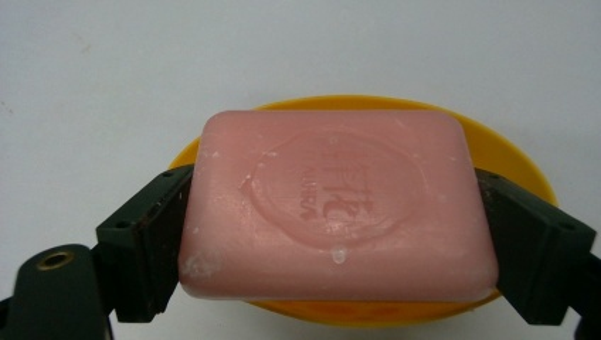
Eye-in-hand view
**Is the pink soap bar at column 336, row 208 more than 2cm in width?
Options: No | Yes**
Yes

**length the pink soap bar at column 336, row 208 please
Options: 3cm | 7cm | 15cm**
7cm

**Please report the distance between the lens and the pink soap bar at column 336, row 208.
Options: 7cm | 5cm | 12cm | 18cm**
7cm

